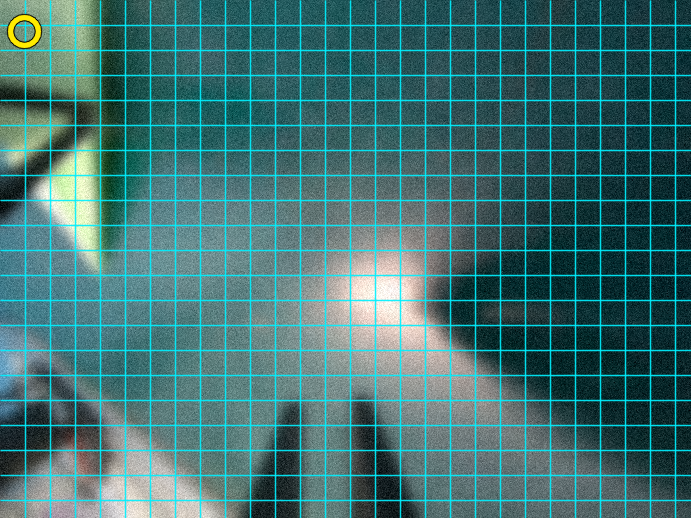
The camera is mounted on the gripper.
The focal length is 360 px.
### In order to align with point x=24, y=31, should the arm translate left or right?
From what I can see, left.

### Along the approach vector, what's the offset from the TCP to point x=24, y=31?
16.5 cm from the fingertips.

